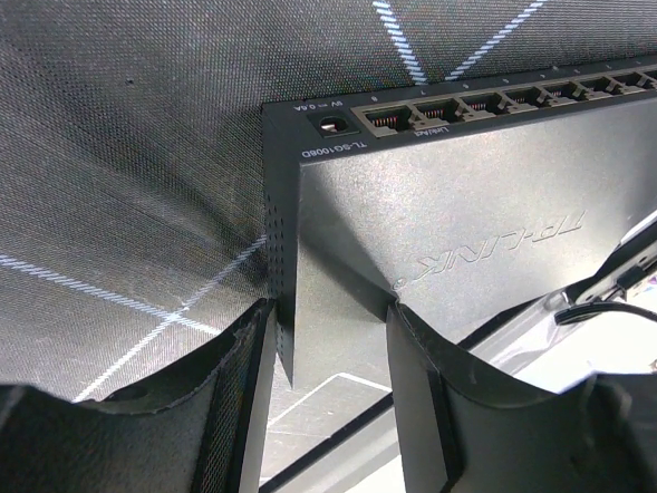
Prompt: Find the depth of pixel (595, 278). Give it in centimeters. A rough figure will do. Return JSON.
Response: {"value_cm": 27}

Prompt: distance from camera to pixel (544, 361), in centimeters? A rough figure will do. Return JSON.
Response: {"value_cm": 37}

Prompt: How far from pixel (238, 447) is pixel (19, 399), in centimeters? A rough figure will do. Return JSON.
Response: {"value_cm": 6}

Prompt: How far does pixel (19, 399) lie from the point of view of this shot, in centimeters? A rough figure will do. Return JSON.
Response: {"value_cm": 3}

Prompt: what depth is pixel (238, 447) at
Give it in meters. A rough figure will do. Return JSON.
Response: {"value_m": 0.09}

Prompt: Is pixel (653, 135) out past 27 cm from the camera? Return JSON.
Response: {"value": false}

